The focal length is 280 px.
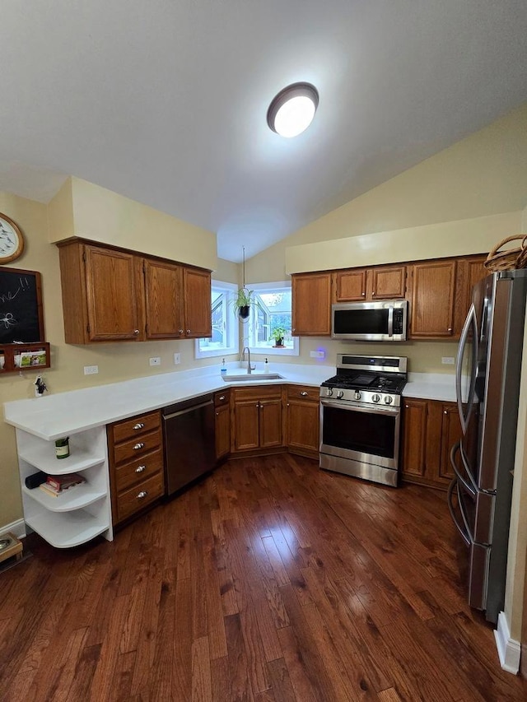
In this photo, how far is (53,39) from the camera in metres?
1.28

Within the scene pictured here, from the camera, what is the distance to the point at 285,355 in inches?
157

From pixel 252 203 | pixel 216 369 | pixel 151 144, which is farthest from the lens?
pixel 216 369

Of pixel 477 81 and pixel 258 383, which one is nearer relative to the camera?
pixel 477 81

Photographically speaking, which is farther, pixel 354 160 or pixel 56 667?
pixel 354 160

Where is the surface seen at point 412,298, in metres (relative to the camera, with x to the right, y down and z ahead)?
(1.50, -0.53, 2.85)

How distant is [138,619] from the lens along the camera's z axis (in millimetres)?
1513

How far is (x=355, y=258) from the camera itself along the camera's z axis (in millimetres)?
3066

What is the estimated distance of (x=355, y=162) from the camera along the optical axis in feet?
8.69

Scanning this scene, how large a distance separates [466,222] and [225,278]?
109 inches

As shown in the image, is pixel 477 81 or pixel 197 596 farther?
pixel 477 81

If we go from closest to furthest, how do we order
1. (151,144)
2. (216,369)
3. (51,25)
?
1. (51,25)
2. (151,144)
3. (216,369)

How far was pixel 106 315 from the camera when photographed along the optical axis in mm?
2256

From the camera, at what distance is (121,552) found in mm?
1967

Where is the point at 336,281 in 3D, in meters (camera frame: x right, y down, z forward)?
(0.82, -0.79, 3.21)

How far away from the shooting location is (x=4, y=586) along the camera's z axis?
5.65 ft

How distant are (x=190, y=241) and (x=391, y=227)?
2.18 m

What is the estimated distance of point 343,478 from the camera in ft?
9.66

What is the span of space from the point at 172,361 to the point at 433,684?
3022 mm

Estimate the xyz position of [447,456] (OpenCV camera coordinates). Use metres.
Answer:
(1.68, 0.96, 2.59)

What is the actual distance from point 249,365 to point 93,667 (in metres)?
2.88

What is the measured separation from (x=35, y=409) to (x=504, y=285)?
3.04m

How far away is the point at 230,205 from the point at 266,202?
0.38 meters
